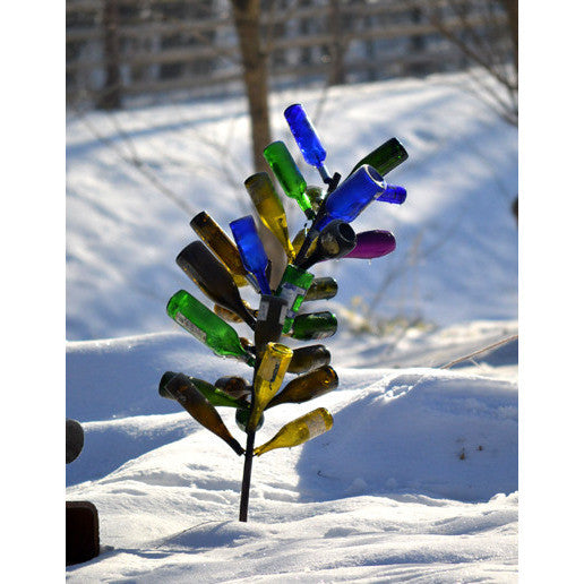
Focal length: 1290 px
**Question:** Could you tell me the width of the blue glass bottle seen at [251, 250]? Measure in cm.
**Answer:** 8 centimetres

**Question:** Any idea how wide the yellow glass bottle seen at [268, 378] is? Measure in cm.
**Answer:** 8 centimetres

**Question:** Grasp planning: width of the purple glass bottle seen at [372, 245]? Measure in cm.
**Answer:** 9 centimetres

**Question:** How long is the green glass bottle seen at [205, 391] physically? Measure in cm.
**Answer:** 29 centimetres

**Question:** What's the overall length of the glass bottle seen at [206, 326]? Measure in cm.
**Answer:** 33 centimetres

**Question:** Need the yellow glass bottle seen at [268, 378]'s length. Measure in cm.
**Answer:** 28 centimetres

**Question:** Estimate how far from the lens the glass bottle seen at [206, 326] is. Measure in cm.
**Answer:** 401 centimetres

